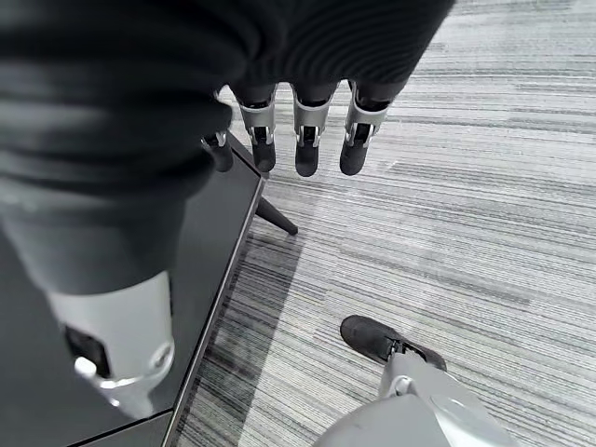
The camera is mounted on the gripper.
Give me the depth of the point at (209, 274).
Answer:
Roughly 40.4 cm.
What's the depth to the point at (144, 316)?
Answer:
It's roughly 7.5 cm from the lens.
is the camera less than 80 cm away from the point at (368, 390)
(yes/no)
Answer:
yes
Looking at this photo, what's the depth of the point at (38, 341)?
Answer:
Maybe 24.5 cm.
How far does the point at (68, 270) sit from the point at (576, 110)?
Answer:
Around 77.4 cm.
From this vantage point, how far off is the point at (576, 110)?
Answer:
51.9 cm from the camera.
